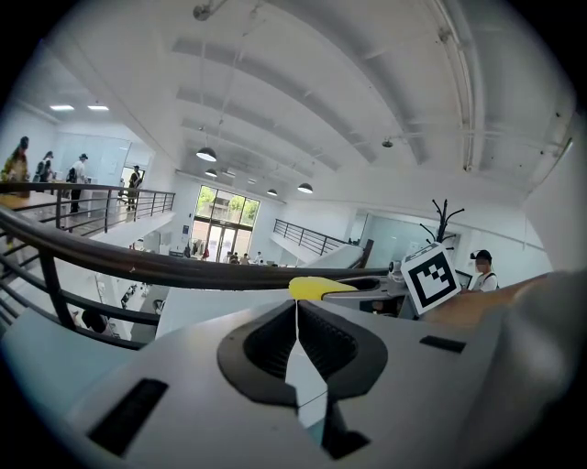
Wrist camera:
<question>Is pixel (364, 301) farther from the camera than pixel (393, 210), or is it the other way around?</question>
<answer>Of pixel (364, 301) and pixel (393, 210), the more distant from the viewpoint is pixel (393, 210).</answer>
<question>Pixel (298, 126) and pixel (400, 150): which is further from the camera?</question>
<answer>Of pixel (298, 126) and pixel (400, 150), the more remote from the camera is pixel (298, 126).</answer>
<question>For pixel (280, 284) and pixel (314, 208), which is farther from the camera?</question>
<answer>Given pixel (280, 284) and pixel (314, 208), the farther one from the lens is pixel (314, 208).</answer>
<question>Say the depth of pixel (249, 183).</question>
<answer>From the look of it, pixel (249, 183) is 6.42 meters from the camera.</answer>
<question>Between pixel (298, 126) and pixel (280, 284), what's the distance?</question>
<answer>The direct distance between pixel (298, 126) and pixel (280, 284) works out to 4.19 meters.</answer>
